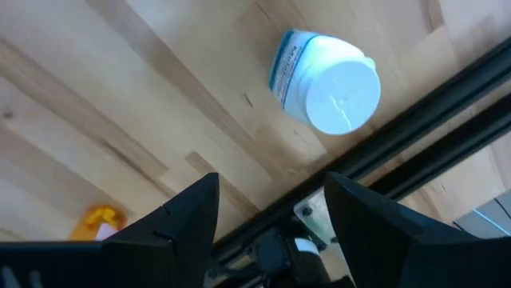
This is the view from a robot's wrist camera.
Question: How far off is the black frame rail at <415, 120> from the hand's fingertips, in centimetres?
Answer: 19.7cm.

